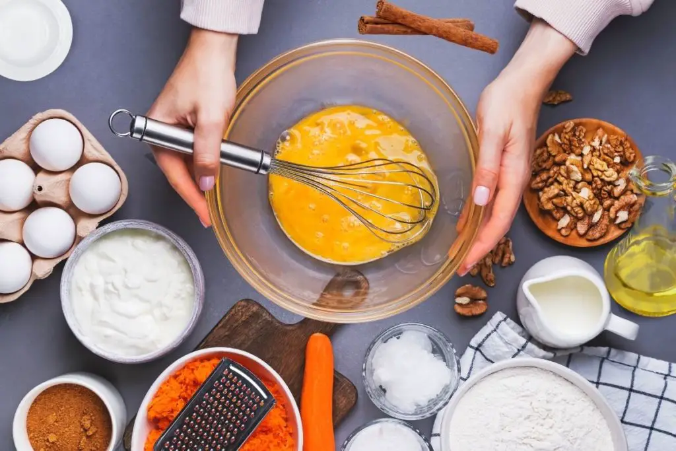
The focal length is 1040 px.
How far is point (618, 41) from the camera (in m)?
0.993
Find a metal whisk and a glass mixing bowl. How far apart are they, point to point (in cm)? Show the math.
Metal whisk: at (316, 177), depth: about 90.0 cm
Glass mixing bowl: at (314, 94), depth: about 92.0 cm
Gap across the image: about 7.4 cm
Depth gap = 92.0 - 90.0 = 2.0 cm
Distance = sqrt(gap across the image^2 + depth gap^2) = sqrt(7.4^2 + 2.0^2) = 7.7 cm
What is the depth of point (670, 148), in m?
0.990
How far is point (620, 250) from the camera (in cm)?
97.1
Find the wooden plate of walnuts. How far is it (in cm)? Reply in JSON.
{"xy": [584, 182], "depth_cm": 96.6}
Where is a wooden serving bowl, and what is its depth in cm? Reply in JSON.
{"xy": [553, 222], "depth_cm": 97.0}
